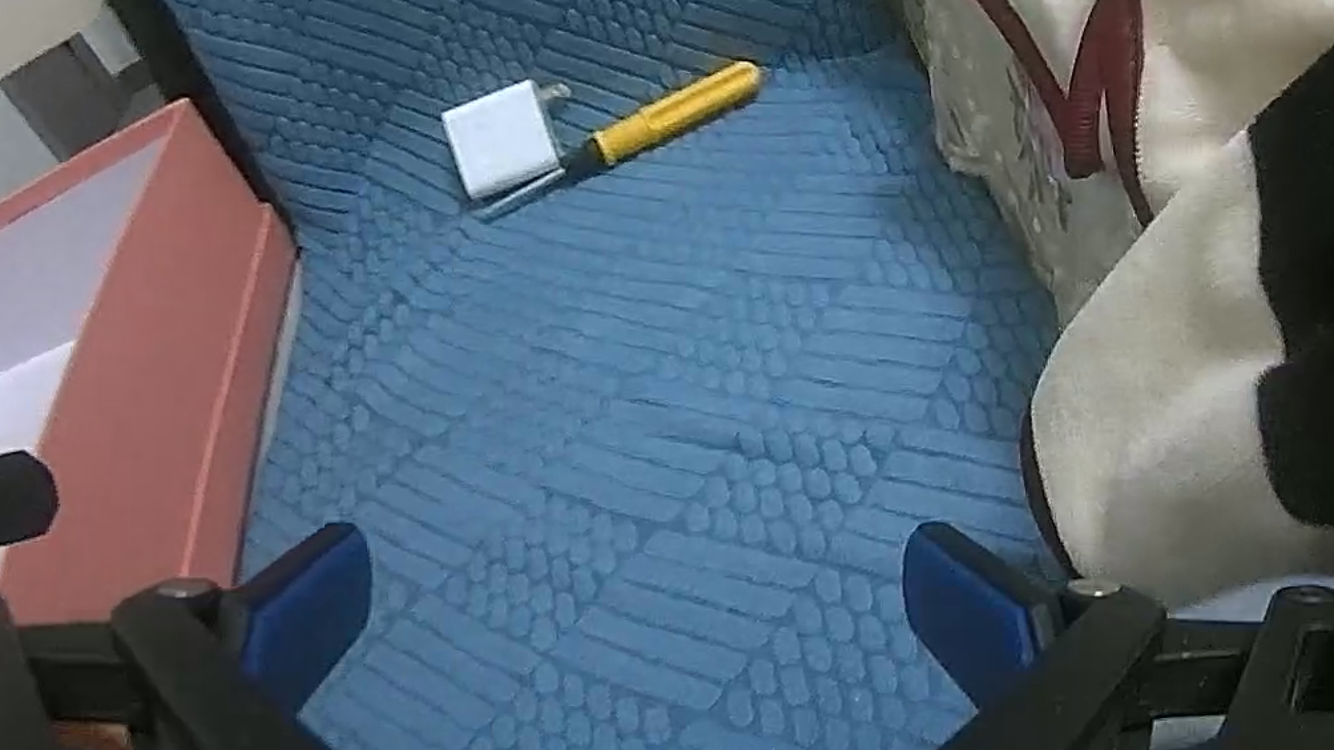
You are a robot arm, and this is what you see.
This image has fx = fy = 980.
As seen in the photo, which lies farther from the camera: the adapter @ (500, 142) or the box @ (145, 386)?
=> I'd go with the adapter.
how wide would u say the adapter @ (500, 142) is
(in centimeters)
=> roughly 5 centimeters
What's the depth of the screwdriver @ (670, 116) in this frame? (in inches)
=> Its depth is about 19 inches.
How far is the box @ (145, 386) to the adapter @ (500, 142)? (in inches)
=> ~9 inches
